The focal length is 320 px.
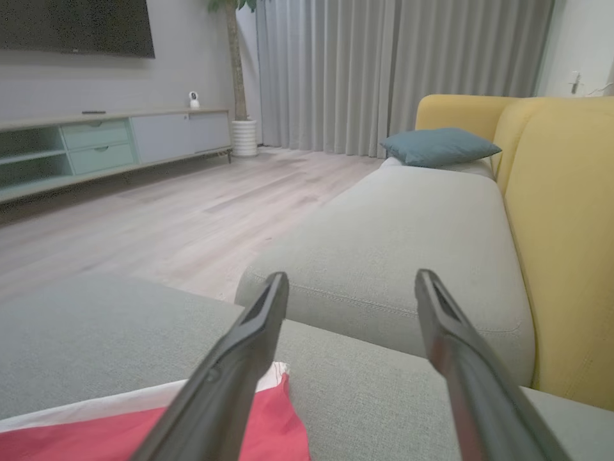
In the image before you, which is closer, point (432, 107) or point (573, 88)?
point (573, 88)

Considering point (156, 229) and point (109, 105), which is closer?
point (156, 229)

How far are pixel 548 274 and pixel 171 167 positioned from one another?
10.516 feet

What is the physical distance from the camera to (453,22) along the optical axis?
3.001m

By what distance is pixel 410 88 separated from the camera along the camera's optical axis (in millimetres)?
3366

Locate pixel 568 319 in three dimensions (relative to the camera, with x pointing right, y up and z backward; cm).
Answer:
(37.5, -12.6, -39.7)

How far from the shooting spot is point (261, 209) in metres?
2.042

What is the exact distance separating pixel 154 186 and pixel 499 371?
9.111 feet

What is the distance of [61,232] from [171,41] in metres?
1.989

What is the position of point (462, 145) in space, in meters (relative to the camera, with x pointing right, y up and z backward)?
(0.753, 0.415, -1.483)

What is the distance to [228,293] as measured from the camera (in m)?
1.157

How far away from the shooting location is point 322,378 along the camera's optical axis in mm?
328

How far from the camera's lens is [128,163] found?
2.356m

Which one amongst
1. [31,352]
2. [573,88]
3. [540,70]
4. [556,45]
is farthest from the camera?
[540,70]

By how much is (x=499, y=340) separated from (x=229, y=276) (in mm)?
1028

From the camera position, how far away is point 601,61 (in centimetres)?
129.5

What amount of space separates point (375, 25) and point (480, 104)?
160.0 cm

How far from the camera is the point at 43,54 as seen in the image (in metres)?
2.122

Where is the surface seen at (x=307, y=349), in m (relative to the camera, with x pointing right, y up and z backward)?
(0.001, -0.145, -0.378)

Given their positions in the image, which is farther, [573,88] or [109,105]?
[109,105]

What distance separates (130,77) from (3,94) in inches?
33.60

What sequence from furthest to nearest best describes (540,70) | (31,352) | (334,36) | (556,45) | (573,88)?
1. (334,36)
2. (540,70)
3. (556,45)
4. (573,88)
5. (31,352)

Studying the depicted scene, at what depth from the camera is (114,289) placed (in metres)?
0.537
